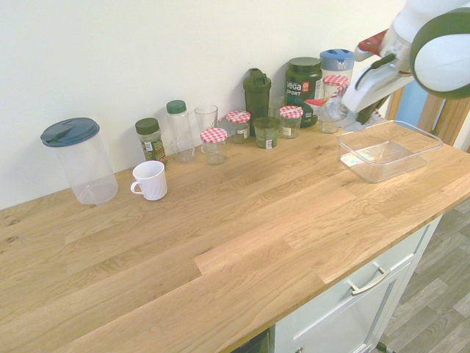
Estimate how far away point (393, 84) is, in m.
0.517
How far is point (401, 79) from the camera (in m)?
0.517
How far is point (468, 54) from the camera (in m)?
0.306
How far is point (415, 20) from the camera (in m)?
0.415
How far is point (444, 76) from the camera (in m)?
0.332
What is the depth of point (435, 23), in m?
0.326
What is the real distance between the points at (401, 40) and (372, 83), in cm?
7.1
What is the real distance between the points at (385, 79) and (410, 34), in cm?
7.0
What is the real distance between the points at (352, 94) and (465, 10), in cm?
20.2
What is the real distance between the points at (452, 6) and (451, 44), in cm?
11.1
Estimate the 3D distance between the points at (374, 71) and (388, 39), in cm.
6.3
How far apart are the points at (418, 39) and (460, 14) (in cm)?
4.4
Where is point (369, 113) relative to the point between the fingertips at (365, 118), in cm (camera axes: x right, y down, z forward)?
-0.7, -0.4, -3.3
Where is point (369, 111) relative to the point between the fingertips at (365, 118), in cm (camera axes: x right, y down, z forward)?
-0.9, -0.8, -3.8
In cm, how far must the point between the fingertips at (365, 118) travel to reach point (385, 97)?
7.9
